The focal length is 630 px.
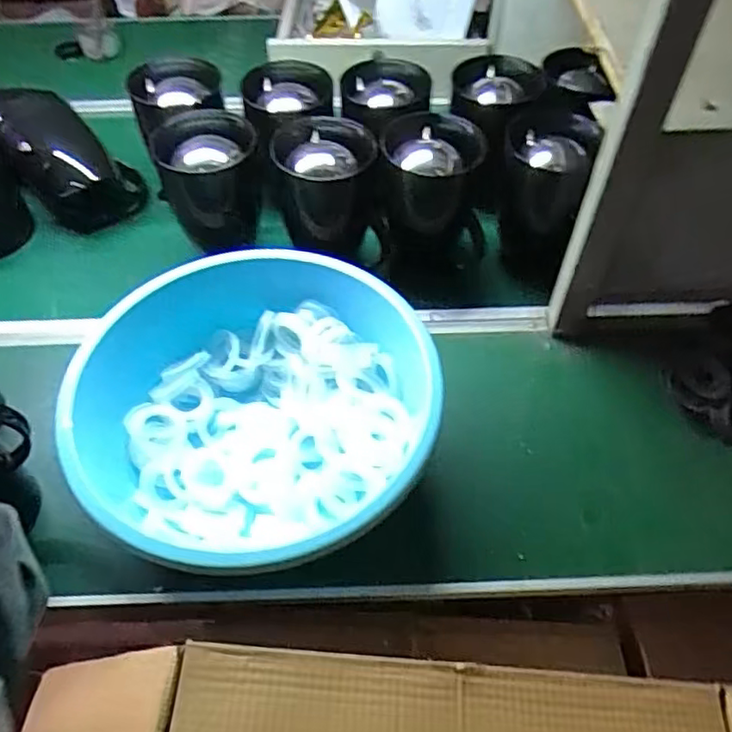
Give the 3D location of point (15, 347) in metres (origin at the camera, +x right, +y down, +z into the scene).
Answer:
(-0.463, -0.024, 0.835)

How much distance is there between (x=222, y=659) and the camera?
1.605 feet

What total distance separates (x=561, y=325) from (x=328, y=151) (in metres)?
0.379

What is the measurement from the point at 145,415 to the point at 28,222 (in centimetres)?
42.5

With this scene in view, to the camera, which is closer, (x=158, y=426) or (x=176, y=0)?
(x=158, y=426)

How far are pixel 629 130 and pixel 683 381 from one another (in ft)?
1.020

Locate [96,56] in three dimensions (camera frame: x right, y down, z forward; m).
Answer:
(-0.569, -0.652, 1.330)

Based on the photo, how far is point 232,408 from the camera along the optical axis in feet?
2.462

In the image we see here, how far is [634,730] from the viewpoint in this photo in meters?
0.494

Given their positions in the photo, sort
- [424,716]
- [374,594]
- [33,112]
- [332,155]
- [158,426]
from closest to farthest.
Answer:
[424,716]
[374,594]
[158,426]
[332,155]
[33,112]

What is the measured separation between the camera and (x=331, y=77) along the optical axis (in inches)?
34.01

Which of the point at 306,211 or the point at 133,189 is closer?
the point at 306,211

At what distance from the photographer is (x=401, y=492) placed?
568 mm

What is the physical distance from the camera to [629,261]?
812mm

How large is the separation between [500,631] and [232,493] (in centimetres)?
33.3

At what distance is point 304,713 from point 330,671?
3.4 cm

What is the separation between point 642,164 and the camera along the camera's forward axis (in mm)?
666

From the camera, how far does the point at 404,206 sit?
33.05 inches

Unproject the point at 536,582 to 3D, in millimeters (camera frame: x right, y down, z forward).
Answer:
(173, 219, 639)

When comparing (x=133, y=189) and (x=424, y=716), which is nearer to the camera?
(x=424, y=716)

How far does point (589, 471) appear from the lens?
716 mm

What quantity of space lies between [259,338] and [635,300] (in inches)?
19.98

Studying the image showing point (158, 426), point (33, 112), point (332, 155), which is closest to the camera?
point (158, 426)
